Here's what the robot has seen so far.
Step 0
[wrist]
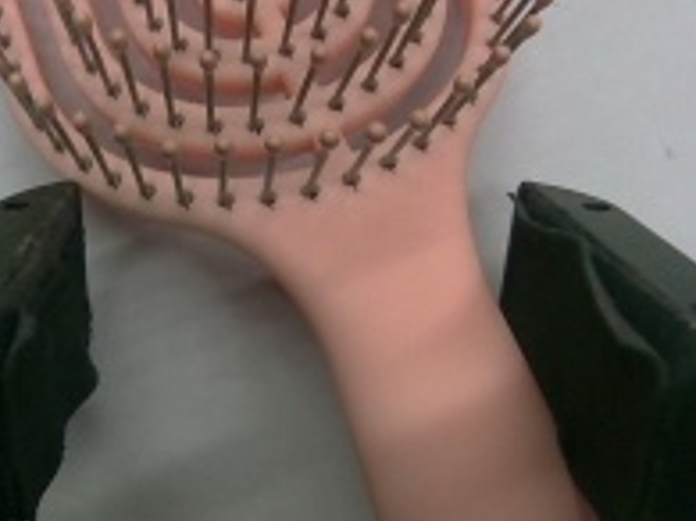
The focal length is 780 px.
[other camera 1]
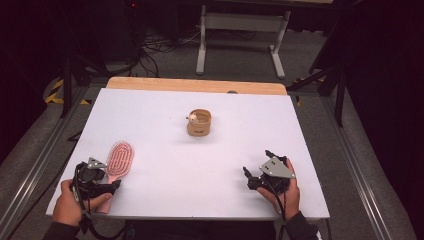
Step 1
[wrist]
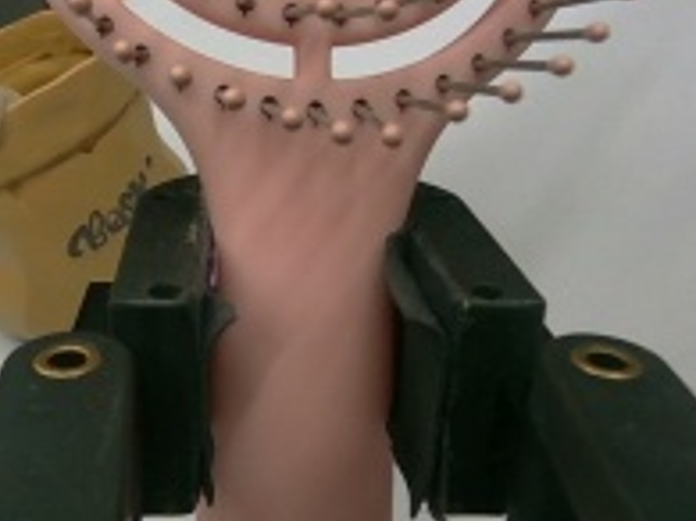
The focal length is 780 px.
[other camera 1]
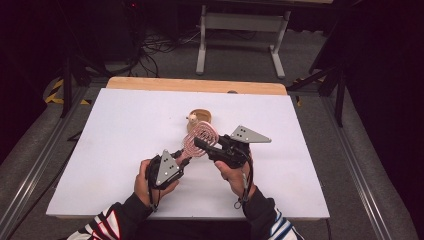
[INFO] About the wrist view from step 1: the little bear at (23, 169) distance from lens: 201 mm
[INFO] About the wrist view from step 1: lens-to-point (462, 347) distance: 81 mm
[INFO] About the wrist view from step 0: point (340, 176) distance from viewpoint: 99 mm
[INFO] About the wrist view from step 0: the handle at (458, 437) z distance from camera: 84 mm
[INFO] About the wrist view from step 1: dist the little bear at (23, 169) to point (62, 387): 149 mm
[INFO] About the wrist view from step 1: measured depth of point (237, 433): 93 mm
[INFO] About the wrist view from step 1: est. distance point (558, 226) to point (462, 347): 165 mm
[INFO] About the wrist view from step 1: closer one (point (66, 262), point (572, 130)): Point (66, 262)
